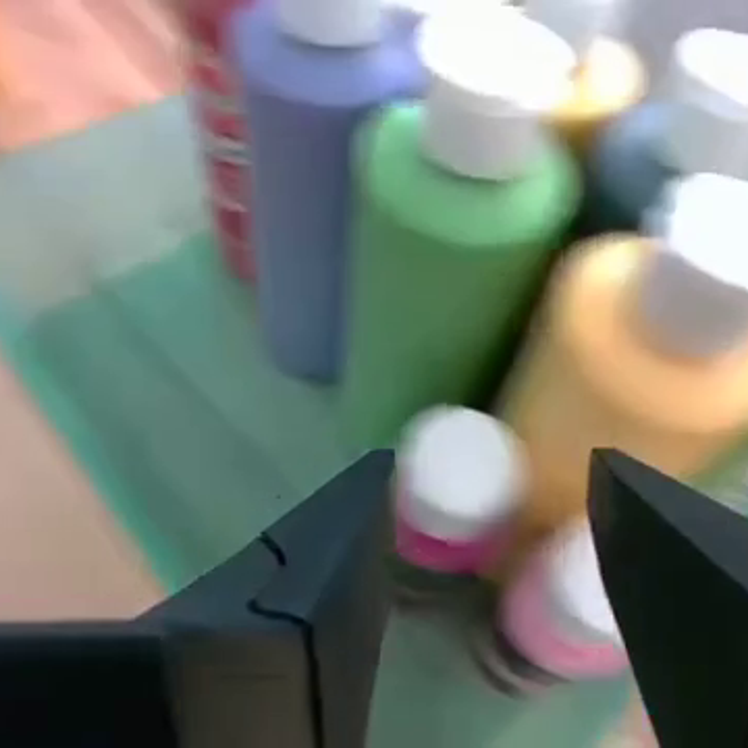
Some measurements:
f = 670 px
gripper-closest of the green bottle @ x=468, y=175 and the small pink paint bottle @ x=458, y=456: The small pink paint bottle
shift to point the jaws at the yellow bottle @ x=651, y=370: 0.029 meters to the right, 0.011 meters up
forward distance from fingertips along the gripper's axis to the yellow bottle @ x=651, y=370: 0.023 meters
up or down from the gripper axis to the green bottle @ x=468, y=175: Up
